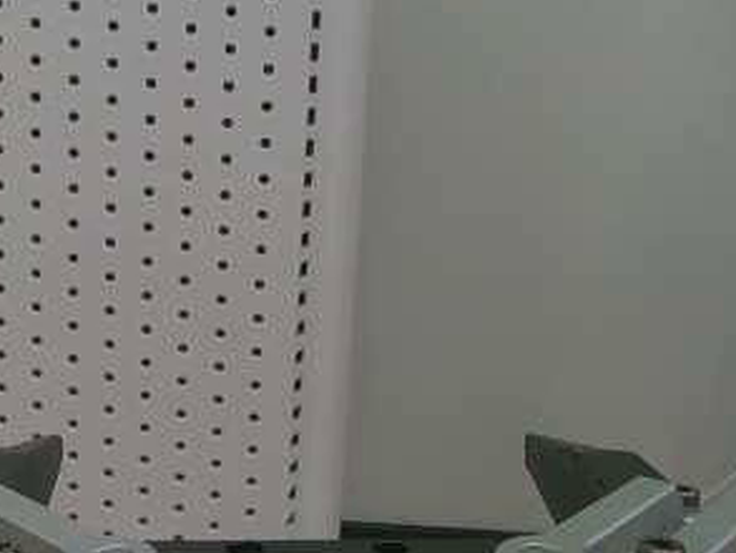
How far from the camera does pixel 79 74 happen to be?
0.43 meters

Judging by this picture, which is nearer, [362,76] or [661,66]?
[362,76]

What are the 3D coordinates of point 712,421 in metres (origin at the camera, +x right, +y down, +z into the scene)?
(0.347, 0.146, 1.070)

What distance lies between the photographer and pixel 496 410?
1059mm

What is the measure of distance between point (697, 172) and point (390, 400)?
379mm

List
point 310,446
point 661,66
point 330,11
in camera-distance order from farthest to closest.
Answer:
point 661,66
point 310,446
point 330,11

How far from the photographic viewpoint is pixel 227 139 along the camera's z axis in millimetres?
449

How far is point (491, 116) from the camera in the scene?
984 mm

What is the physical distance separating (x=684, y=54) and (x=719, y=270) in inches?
8.56

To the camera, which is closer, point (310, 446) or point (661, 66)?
point (310, 446)

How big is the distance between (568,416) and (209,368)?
2.156 ft

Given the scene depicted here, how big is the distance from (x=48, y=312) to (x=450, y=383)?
63.9cm

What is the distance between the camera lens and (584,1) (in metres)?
0.96

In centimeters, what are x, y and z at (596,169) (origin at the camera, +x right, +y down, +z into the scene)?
(22.1, -10.6, 100.2)

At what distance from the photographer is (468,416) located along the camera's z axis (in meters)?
1.06

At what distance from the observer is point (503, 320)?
40.79 inches

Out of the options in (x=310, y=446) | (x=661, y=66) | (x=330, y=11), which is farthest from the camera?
(x=661, y=66)

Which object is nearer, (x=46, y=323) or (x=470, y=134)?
(x=46, y=323)

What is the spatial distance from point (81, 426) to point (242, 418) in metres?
0.08

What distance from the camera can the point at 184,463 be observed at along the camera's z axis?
1.599 ft

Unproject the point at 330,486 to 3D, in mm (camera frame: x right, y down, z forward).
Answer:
(-21, 108, 517)

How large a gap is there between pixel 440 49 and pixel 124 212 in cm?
57.5

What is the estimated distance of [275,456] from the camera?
491mm
